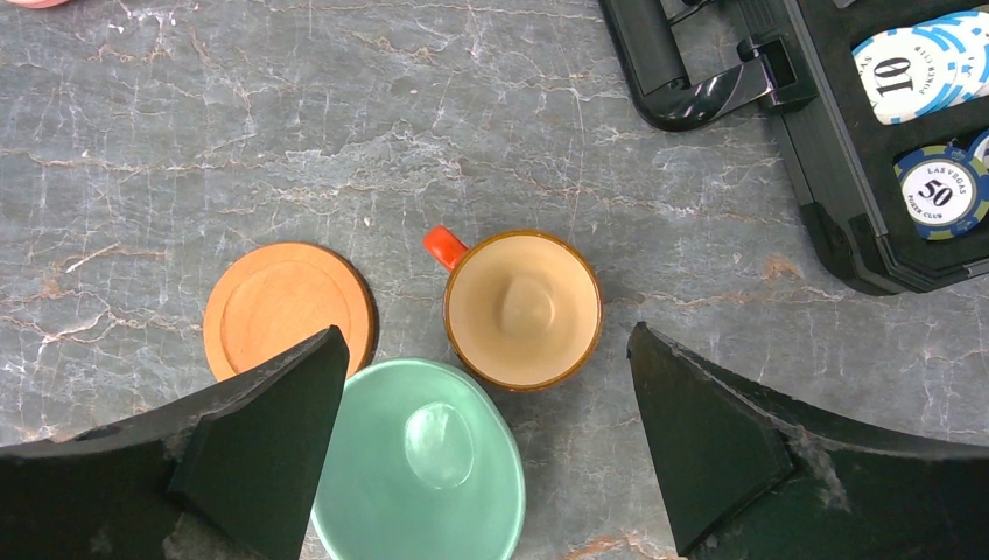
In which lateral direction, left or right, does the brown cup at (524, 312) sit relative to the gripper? right
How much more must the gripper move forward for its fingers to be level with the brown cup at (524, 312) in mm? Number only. 38
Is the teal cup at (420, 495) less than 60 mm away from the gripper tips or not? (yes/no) No
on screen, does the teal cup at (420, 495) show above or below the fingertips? Below
